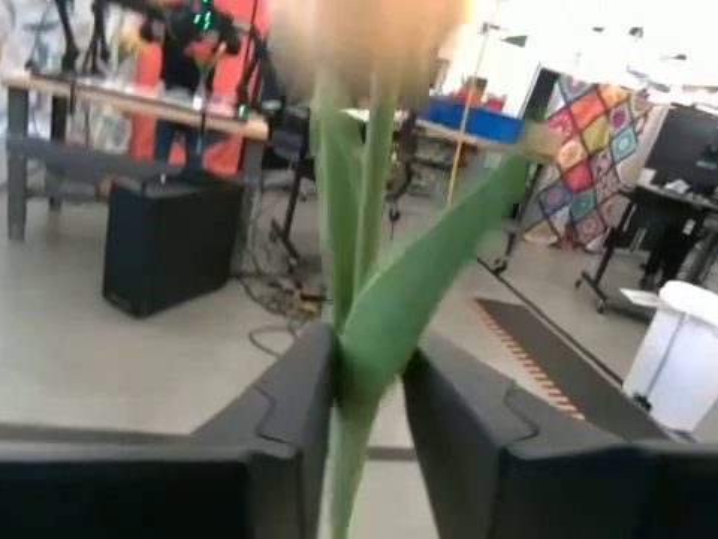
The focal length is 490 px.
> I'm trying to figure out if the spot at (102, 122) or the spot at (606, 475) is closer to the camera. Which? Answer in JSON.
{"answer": "spot at (606, 475)"}
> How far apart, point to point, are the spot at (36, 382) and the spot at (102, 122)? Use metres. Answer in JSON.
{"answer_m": 2.3}
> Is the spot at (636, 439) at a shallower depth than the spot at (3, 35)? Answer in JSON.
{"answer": true}
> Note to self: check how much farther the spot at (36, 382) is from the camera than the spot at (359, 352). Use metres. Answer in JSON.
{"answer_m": 1.4}
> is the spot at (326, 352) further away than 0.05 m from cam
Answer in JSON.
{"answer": true}
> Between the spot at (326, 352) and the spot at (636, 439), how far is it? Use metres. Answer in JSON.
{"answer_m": 2.5}
